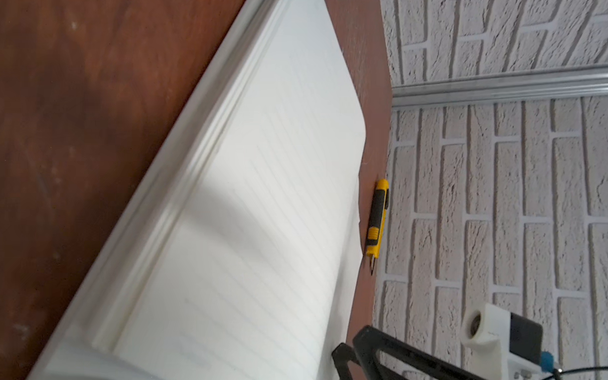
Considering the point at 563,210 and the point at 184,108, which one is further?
the point at 563,210

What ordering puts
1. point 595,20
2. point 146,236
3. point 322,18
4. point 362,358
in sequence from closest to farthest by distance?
point 146,236 < point 362,358 < point 322,18 < point 595,20

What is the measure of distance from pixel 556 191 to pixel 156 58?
27.26 inches

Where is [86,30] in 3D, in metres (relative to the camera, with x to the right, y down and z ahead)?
(-0.058, -0.039, 0.094)

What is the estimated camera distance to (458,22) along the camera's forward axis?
598 millimetres

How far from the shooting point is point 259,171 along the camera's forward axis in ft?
0.479

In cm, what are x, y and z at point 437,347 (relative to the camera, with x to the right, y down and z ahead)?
(23.2, 26.0, 56.4)

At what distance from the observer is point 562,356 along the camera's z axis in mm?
504

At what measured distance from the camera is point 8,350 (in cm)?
7.2

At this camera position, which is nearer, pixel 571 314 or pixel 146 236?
pixel 146 236

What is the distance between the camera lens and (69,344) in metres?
0.081

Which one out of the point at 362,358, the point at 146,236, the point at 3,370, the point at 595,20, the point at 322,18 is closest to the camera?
the point at 3,370

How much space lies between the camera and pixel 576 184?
0.594 metres

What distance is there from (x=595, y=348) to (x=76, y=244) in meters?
0.684

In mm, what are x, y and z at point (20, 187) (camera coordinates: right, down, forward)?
(-65, 0, 77)

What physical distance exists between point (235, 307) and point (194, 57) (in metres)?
0.090

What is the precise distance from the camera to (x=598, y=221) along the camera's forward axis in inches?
22.12

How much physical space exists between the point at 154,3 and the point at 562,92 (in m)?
0.754

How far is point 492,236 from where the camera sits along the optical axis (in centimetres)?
60.6

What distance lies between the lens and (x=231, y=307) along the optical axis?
0.123 meters

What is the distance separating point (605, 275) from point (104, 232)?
0.699m

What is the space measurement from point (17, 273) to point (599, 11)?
2.448 feet

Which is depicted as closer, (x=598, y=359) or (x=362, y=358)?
(x=362, y=358)
